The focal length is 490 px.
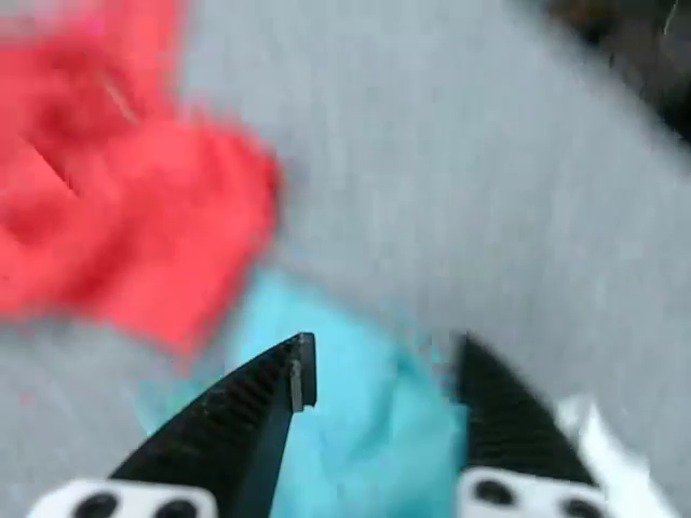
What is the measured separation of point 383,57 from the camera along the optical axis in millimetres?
271

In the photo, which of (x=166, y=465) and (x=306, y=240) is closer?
(x=166, y=465)

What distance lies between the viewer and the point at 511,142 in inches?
11.15

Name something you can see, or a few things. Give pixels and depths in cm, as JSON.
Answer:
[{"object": "red shirt", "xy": [108, 183], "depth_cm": 22.8}]

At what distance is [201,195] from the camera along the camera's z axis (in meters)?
0.238

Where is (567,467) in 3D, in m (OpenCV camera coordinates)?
(0.039, 0.036, 0.083)

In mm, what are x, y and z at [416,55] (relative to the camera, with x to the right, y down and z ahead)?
(46, -111, 275)

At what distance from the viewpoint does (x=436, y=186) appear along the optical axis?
0.892ft

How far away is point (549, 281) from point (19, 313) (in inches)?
10.58

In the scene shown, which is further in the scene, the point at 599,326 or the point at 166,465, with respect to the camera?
the point at 599,326

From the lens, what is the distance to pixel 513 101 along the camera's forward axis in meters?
0.286

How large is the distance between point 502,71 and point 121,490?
285mm

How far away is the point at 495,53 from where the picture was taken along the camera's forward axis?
0.286m

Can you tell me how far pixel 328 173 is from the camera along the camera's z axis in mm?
260

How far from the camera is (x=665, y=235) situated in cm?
30.1

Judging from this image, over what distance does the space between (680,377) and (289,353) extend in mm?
287

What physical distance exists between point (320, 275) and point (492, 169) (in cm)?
11.7
